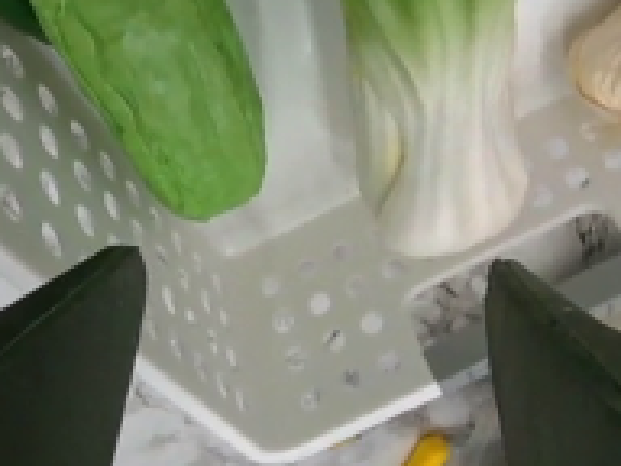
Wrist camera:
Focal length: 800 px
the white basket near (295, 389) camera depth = 27.7 cm
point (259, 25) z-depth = 23.9 cm
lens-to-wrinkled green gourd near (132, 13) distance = 17.3 cm
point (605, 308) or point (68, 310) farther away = point (605, 308)
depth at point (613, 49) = 25.0 cm
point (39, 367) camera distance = 10.2 cm
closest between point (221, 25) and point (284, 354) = point (221, 25)
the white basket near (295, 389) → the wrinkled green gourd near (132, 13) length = 14.9 cm
